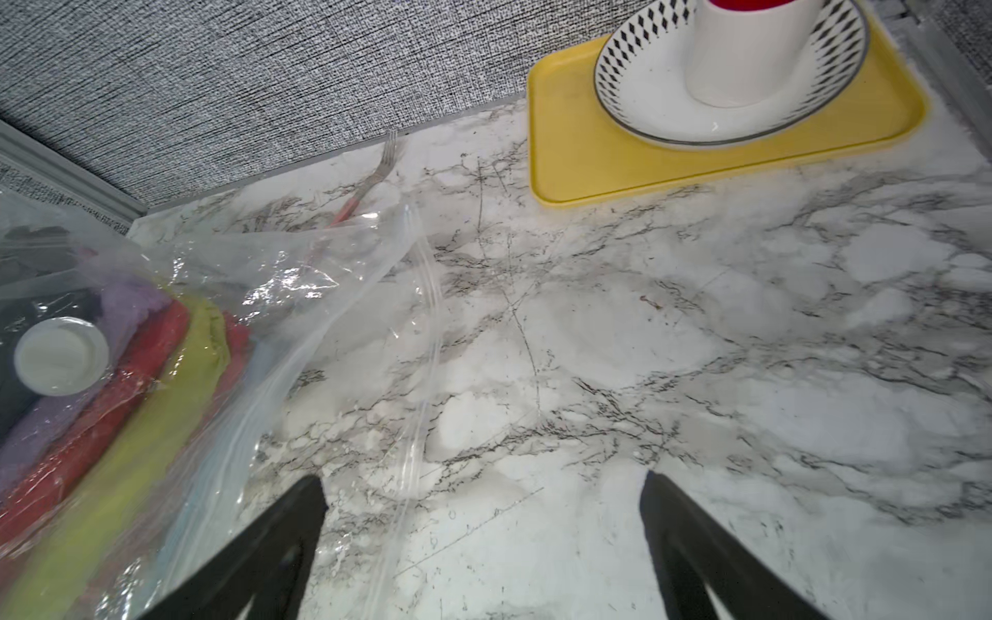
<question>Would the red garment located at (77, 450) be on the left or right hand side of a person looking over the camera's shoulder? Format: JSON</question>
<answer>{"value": "left"}</answer>
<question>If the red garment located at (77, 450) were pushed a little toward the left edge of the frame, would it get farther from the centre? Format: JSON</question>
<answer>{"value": "yes"}</answer>
